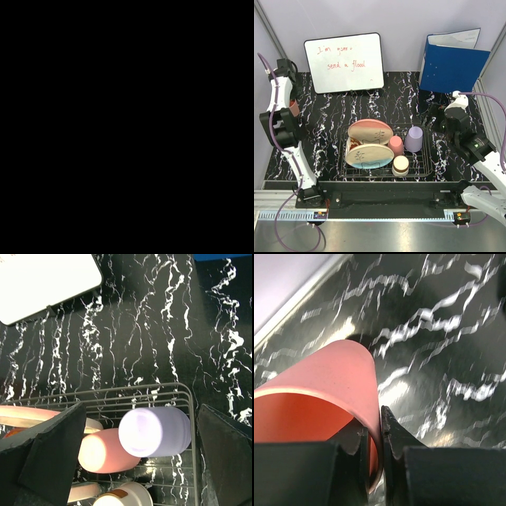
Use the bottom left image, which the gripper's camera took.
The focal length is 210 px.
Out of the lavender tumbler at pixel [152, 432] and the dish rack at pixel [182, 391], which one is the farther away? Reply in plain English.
Checking the lavender tumbler at pixel [152, 432] against the dish rack at pixel [182, 391], the farther from the camera turns out to be the dish rack.
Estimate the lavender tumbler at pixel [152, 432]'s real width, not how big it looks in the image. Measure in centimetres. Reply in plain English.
Side to side, the width of the lavender tumbler at pixel [152, 432] is about 6.1 centimeters.
